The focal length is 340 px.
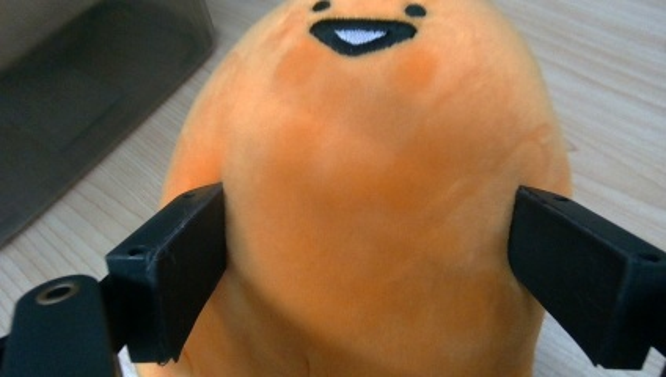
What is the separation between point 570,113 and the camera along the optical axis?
0.604 ft

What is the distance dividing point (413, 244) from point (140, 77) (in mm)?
215

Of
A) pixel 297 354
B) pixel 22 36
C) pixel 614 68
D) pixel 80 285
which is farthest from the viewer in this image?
pixel 22 36

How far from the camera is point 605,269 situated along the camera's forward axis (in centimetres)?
6.5

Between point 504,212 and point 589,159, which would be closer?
point 504,212

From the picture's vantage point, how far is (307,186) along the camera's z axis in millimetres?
97

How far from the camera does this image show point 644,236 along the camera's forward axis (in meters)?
0.152

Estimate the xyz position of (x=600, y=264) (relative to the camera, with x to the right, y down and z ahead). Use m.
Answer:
(0.053, 0.015, 0.066)

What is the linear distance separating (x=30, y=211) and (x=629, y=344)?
0.250 meters

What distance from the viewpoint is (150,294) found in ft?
0.208

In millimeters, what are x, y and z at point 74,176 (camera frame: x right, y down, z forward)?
(-145, -6, 191)

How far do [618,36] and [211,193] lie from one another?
0.253m

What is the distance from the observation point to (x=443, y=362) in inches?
3.44

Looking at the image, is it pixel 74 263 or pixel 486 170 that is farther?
pixel 74 263

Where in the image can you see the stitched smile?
(362, 36)

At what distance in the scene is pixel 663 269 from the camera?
0.059 meters

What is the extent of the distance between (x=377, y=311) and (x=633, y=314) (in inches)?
2.05

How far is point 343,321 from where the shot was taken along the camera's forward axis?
0.293 feet
